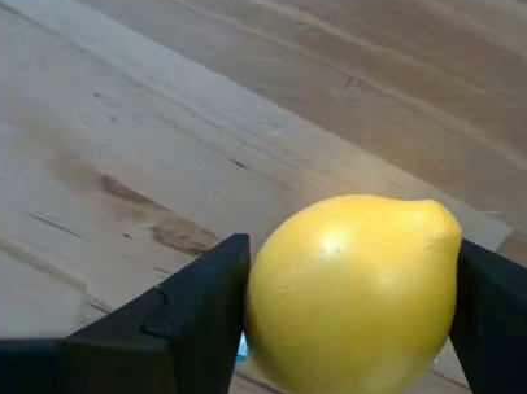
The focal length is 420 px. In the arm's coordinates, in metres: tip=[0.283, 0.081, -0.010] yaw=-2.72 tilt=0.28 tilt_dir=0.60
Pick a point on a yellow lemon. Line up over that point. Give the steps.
Yellow lemon: pixel (352, 292)
Where the gripper would land: (347, 245)
Offset right in the picture ≈ 0.007 m
Offset up in the picture ≈ 0.010 m, after correcting for the viewing angle (in raw pixels, the point is below the landing spot)
Picture right, in the arm's axes = (cos(yaw), sin(yaw)) = (cos(-2.72), sin(-2.72)) = (-0.912, -0.409)
Picture up, in the arm's axes = (-sin(yaw), cos(yaw)) = (0.409, -0.912)
Move = offset right × picture right + offset up × picture up = 0.007 × (-0.912, -0.409) + 0.010 × (0.409, -0.912) = (-0.002, -0.012) m
New position = tip + move = (0.283, 0.081) + (-0.002, -0.012) = (0.281, 0.069) m
Length of the move = √((-0.002)² + (-0.012)²) = 0.012 m
Lined up already (within 0.02 m)? 0.012 < 0.02, so yes
